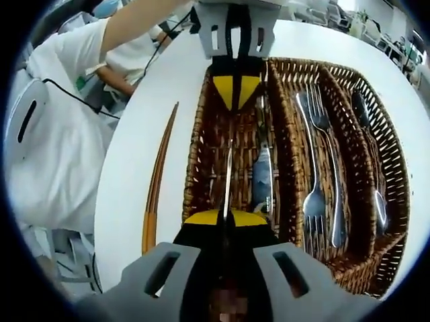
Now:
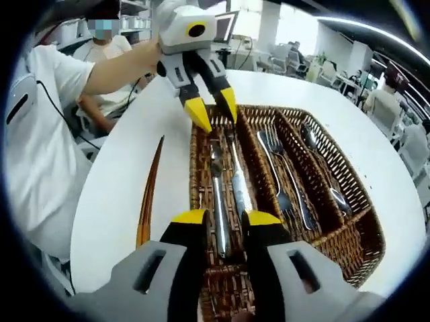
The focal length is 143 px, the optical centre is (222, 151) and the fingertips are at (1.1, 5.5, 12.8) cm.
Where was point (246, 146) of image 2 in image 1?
[278, 116]
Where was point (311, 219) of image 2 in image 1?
[342, 232]
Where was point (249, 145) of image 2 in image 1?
[281, 116]
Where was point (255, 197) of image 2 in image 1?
[279, 191]
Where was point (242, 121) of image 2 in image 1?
[273, 79]
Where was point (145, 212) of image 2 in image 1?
[151, 201]
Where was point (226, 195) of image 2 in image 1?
[243, 185]
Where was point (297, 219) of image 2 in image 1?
[325, 230]
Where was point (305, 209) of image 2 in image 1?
[339, 216]
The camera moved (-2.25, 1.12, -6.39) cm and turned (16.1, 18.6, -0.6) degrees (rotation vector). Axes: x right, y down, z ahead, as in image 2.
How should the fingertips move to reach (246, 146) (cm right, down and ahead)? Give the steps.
Match in image 1: (278, 116)
Lens distortion: too large to triangulate
Depth by eye ≈ 20.9 cm
Right of the camera = (x − centre x) × depth ÷ focal length = (246 − 222) × 20.9 ÷ 143 = 3.5 cm
Down from the camera = (y − centre y) × depth ÷ focal length = (146 − 151) × 20.9 ÷ 143 = -0.7 cm
From the fingertips = (right, down, depth) − fingertips = (3.5, -0.7, 20.9) − (1.1, 5.5, 12.8) = (2.4, -6.2, 8.1) cm
Between the fingers? no
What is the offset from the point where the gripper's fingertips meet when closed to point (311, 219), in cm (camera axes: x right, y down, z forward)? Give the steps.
Match in image 1: (342, 232)
Lens distortion: too large to triangulate
Depth by eye ≈ 14.9 cm
Right of the camera ≈ 12.0 cm
Down from the camera ≈ 9.3 cm
From the fingertips = (right, down, depth) − fingertips = (12.0, 9.3, 14.9) − (1.1, 5.5, 12.8) = (10.9, 3.8, 2.1) cm
Between the fingers? no
